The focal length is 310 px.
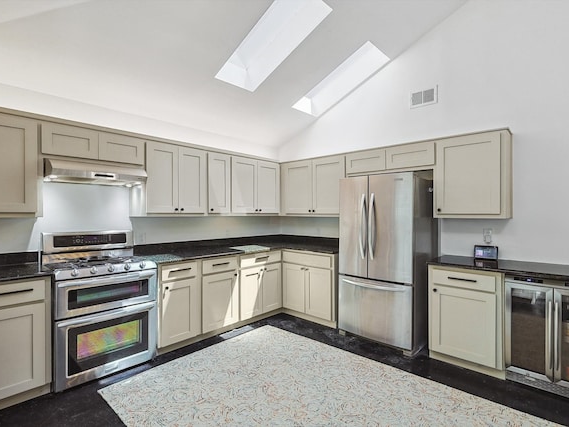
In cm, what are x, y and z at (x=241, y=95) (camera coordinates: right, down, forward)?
(-54, -147, 391)

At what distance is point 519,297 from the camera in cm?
264

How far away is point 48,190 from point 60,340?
4.68 ft

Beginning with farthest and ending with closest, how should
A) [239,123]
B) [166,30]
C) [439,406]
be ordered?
[239,123] > [166,30] > [439,406]

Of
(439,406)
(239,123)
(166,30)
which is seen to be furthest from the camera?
(239,123)

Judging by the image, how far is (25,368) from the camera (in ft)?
7.97

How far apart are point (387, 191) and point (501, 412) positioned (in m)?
2.05

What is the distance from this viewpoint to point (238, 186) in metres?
4.30

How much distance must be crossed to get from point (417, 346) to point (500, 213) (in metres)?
1.58

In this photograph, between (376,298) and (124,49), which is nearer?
(124,49)

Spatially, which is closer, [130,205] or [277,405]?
[277,405]

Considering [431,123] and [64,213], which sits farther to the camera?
[431,123]

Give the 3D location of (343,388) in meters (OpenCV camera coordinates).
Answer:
(0.50, 1.47, 2.62)

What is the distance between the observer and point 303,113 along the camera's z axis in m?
4.62

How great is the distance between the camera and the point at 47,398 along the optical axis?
8.22ft

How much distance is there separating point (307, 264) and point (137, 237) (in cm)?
213

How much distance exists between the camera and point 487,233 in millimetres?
3301

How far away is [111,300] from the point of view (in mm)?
2876

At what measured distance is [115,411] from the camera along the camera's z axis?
2.33 metres

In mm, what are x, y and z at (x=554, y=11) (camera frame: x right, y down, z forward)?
(2584, -1932, 2941)

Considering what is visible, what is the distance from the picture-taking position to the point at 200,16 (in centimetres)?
275

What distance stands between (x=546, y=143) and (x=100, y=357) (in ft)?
15.1

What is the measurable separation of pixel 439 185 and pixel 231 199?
99.8 inches
